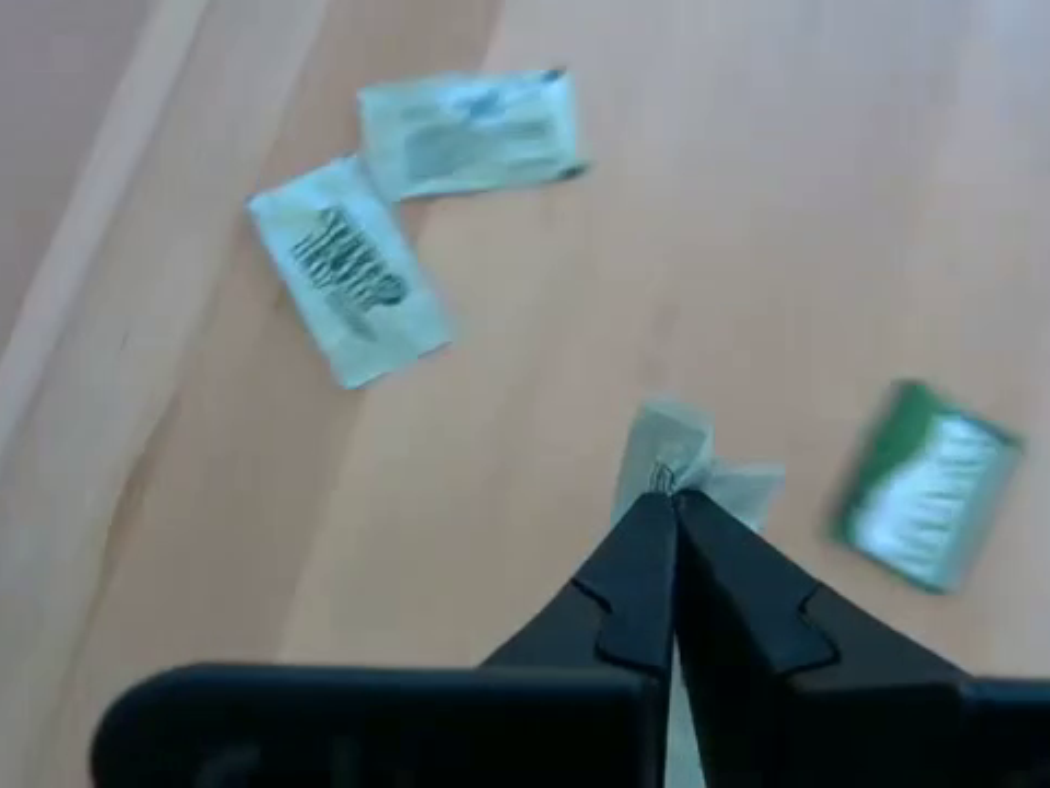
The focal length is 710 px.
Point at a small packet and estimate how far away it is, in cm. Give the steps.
Position in the image: (329, 233)
Endpoints: (301, 177), (399, 366)
Size in the image = √((399 - 301)² + (366 - 177)²) = 213 px
Actual size ≈ 6.1 cm
Distance = focal length · actual size / size in the image = 710 · 6.1 / 213 = 20.3 cm
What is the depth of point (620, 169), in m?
0.212
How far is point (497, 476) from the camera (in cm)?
19.5
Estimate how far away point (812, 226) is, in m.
0.215
